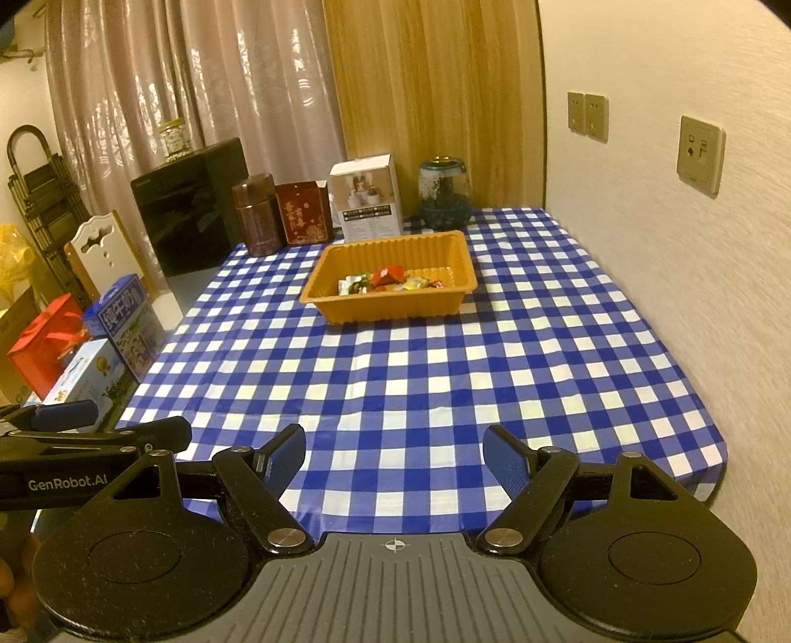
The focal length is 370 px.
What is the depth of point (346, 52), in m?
0.664
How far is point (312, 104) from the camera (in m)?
1.421
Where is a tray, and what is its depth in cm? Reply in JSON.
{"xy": [341, 317], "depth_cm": 59.6}
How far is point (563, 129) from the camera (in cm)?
68.4
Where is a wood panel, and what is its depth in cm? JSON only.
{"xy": [435, 99], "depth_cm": 74.6}
